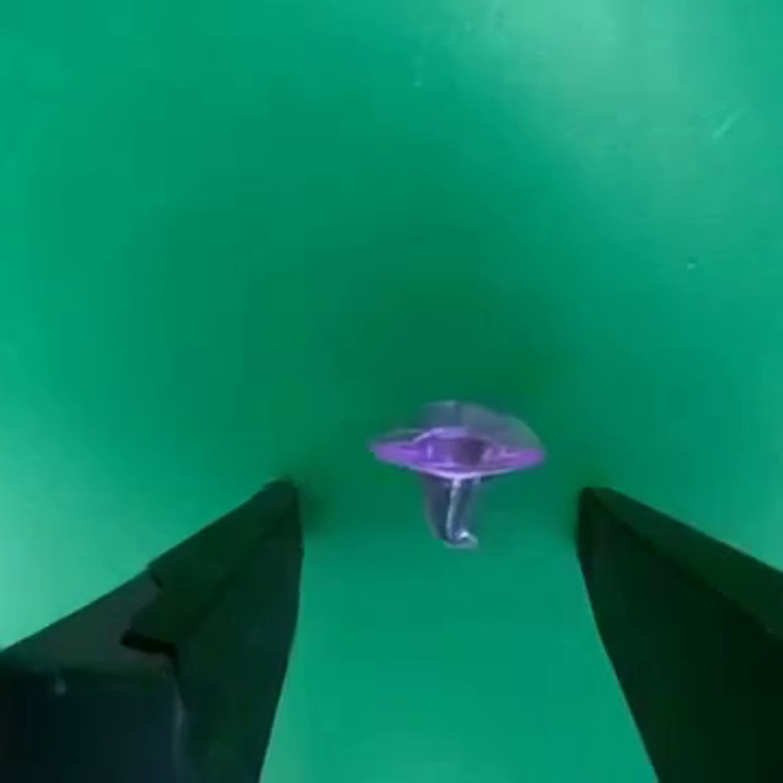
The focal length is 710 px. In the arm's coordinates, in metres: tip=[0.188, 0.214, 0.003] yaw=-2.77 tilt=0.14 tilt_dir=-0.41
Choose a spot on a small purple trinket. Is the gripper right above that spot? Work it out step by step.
Small purple trinket: at (473, 444)
Going straight down, the gripper lands at: (451, 515)
Offset right in the image ≈ 0.002 m
Offset up in the image ≈ 0.014 m
Image right, in the arm's axes = (cos(yaw), sin(yaw)) = (cos(-2.77), sin(-2.77)) = (-0.932, -0.363)
Image up, in the arm's axes = (-sin(yaw), cos(yaw)) = (0.363, -0.932)
Move = offset right × image right + offset up × image up = 0.002 × (-0.932, -0.363) + 0.014 × (0.363, -0.932) = (0.003, -0.014) m
New position = tip + move = (0.188, 0.214) + (0.003, -0.014) = (0.191, 0.200) m
Length of the move = √(0.003² + (-0.014)²) = 0.014 m
Lined up (within 0.02 m)? 0.014 < 0.02, so yes
